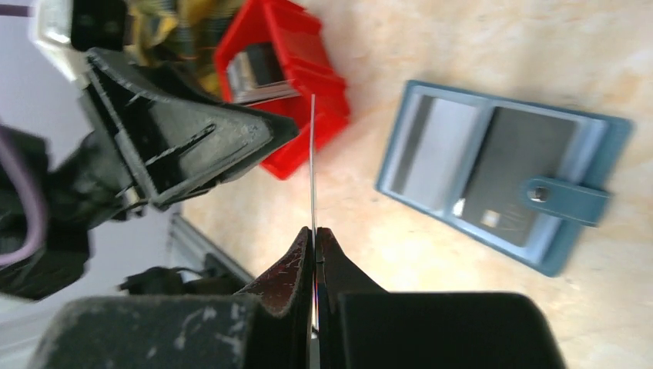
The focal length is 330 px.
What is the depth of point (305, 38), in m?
0.358
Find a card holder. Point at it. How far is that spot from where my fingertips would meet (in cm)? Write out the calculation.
Where the fingertips would meet: at (317, 232), depth ≈ 14.9 cm
Card holder: at (500, 163), depth ≈ 22.9 cm
Ahead = object depth - fingertip depth = 22.9 - 14.9 = 8.0 cm
Right of the fingertips ≈ 12.4 cm
Down from the fingertips ≈ -3.7 cm
Straight-line distance = sqrt(ahead^2 + right^2 + down^2) = sqrt(8.0^2 + 12.4^2 + (-3.7)^2) = 15.2 cm
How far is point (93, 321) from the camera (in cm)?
3.2
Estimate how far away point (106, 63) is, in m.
0.197
